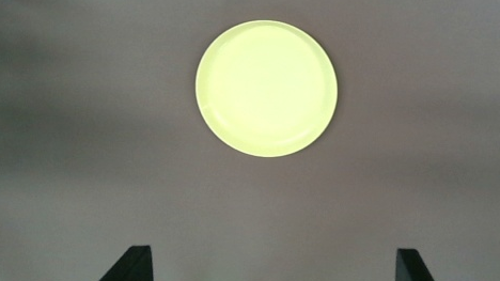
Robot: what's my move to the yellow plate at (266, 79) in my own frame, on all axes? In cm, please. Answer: left 3.8, up 5.3, forward 39.7
